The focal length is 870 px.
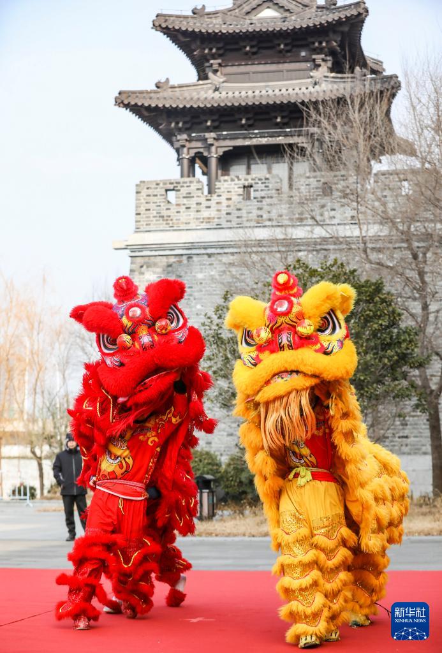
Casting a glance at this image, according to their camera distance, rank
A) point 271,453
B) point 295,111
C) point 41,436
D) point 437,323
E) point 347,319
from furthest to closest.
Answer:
point 41,436, point 295,111, point 437,323, point 347,319, point 271,453

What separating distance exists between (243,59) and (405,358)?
11.4 meters

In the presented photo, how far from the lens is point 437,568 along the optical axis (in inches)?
303

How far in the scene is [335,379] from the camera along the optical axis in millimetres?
4539

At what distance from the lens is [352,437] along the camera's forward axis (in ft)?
15.3

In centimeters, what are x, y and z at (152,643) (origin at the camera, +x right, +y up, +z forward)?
(-34, -158, 431)

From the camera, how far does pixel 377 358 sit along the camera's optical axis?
13227 mm

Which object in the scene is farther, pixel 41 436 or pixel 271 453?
pixel 41 436

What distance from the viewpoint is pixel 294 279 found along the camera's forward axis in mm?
4840

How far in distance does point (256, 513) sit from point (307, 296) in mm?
9492

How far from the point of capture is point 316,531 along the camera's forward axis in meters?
4.44

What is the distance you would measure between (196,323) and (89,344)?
10.8 m

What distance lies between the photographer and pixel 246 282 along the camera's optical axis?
1742 cm

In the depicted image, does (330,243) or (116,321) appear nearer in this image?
(116,321)

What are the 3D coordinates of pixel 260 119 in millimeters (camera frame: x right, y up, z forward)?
(930, 4865, 20359)

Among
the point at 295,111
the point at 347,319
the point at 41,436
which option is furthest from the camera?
the point at 41,436

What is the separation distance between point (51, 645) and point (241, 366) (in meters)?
1.70

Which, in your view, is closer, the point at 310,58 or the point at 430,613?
the point at 430,613

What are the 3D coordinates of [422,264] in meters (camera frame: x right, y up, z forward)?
(3.51, 1.07, 15.09)

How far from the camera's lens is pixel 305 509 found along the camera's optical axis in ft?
14.7

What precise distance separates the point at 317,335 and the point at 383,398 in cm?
928

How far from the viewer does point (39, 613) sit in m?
5.28

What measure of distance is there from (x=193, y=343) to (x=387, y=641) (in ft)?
6.48
